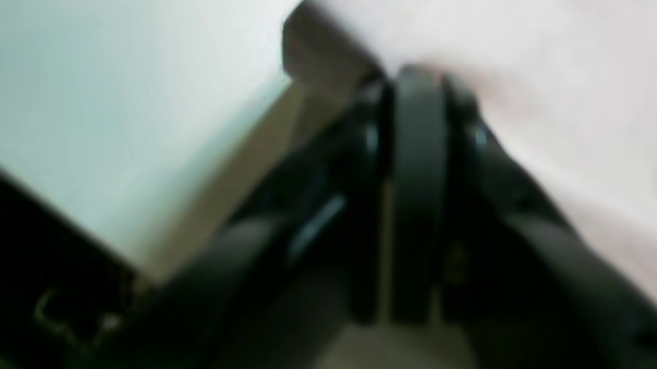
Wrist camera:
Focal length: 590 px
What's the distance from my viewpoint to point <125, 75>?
about 22.2 centimeters
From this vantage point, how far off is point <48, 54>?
about 22.0 centimeters
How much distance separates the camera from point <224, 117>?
about 22.4 centimeters
